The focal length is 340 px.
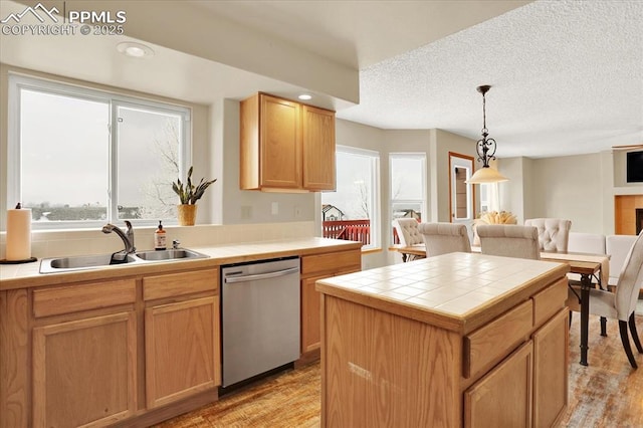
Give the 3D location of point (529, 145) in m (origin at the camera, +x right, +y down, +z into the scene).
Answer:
(4.14, -1.37, 6.68)

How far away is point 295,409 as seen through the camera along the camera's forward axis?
6.82ft

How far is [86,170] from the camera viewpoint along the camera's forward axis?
8.32 ft

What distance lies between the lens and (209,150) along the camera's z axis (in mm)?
3092

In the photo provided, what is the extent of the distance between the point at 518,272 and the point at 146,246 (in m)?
2.40

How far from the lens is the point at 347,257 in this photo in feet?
9.53

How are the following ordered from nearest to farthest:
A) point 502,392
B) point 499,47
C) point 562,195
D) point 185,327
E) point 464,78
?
point 502,392
point 185,327
point 499,47
point 464,78
point 562,195

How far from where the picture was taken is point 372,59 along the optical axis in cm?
276

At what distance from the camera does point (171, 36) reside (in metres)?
1.99

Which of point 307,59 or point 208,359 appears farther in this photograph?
point 307,59

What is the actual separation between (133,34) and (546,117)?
16.4 feet

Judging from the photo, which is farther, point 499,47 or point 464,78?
point 464,78

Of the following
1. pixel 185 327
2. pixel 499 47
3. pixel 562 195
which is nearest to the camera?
pixel 185 327

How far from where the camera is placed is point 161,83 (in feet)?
8.33

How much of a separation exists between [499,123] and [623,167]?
4402 millimetres

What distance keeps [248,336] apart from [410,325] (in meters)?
1.50

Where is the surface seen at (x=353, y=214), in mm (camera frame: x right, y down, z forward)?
(470, 7, 4996)

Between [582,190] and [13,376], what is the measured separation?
1006 cm

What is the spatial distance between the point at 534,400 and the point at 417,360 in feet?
2.44

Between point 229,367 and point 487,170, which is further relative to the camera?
point 487,170

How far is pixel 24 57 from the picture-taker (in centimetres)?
209

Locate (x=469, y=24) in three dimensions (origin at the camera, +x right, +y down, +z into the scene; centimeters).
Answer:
(96, -122, 217)

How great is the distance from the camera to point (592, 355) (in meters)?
2.75
